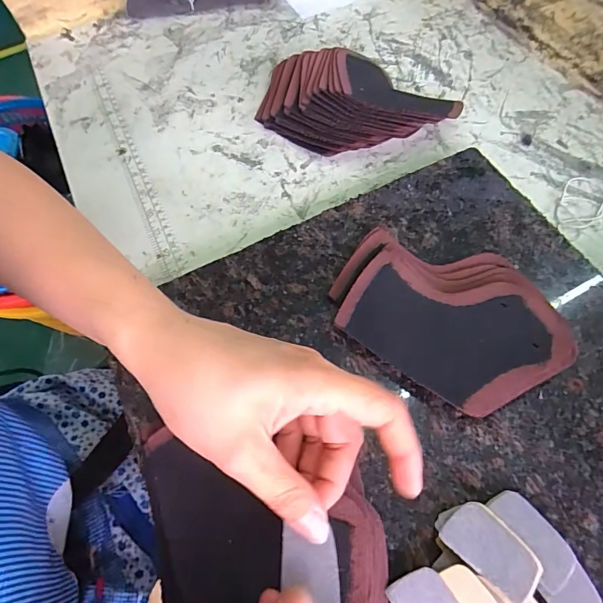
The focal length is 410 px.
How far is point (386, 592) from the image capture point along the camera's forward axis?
0.228 m

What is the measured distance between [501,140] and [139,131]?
0.376 metres

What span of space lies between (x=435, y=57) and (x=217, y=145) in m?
0.269

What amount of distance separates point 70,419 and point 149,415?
0.414 feet

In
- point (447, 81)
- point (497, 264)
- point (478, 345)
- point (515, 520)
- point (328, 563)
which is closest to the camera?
point (328, 563)

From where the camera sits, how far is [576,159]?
0.381 meters

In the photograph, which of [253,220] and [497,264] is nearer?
[497,264]

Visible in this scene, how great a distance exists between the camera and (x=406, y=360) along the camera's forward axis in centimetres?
27.5

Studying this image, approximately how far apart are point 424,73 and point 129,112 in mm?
331

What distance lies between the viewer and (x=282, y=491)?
0.633 ft

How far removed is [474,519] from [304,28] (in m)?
0.536

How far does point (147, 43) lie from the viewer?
50.9 cm

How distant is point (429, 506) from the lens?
0.249 meters

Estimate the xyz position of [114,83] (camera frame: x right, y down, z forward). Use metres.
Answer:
(-0.219, -0.255, 0.480)

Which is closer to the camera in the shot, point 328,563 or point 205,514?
point 328,563

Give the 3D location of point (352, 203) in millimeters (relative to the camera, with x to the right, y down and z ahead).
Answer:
(45, -86, 356)

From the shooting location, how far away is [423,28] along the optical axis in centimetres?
48.3

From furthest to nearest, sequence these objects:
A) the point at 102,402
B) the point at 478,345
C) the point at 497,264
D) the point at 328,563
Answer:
the point at 102,402
the point at 497,264
the point at 478,345
the point at 328,563

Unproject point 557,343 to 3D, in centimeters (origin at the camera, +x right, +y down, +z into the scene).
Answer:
(17.0, 2.8, 26.9)

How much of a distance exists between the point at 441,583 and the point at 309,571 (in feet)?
0.257

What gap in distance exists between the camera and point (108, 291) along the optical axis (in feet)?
0.700

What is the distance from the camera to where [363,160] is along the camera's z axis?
1.322ft

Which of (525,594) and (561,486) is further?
(561,486)
